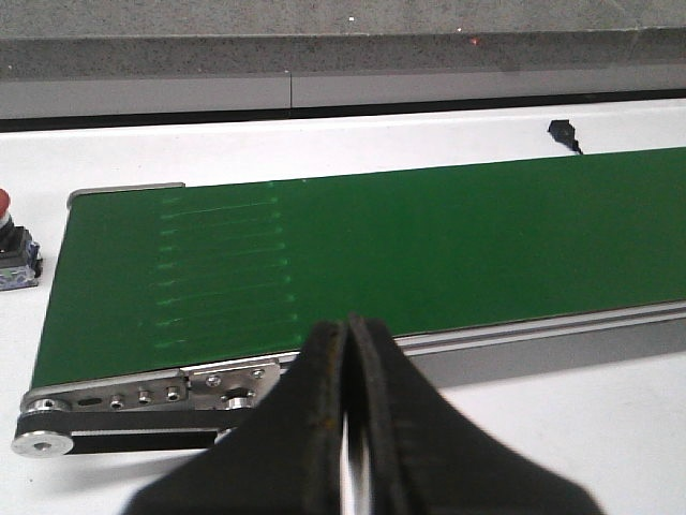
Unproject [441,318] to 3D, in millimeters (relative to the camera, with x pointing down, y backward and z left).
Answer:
(52, -321, -59)

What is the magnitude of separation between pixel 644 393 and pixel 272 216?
0.948ft

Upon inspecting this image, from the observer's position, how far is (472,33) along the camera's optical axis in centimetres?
54.0

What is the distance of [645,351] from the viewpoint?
396 mm

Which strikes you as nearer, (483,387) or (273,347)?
(273,347)

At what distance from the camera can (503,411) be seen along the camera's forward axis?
354 mm

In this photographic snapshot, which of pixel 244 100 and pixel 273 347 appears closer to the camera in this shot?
pixel 273 347

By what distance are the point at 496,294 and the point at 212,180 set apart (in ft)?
0.951

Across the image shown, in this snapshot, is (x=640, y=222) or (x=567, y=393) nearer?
(x=567, y=393)

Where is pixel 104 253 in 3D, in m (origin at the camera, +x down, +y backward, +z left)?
(0.013, -0.341, 0.154)

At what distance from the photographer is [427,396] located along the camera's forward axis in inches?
3.29

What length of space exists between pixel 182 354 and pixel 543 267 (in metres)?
0.237

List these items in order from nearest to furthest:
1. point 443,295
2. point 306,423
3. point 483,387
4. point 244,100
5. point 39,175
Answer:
point 306,423
point 443,295
point 483,387
point 39,175
point 244,100

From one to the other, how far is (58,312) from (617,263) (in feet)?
1.175

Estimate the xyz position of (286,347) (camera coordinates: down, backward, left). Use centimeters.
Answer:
(6.5, -30.2, 3.3)

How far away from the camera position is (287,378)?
90 millimetres

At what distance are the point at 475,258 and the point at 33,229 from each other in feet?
1.182

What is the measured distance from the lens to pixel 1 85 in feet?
1.642

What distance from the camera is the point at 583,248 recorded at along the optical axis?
0.371m

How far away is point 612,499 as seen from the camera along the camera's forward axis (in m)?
0.318

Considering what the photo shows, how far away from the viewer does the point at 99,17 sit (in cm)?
50.2

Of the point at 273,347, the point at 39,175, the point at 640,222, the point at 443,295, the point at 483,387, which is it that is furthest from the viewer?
the point at 39,175

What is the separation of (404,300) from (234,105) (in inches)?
13.10
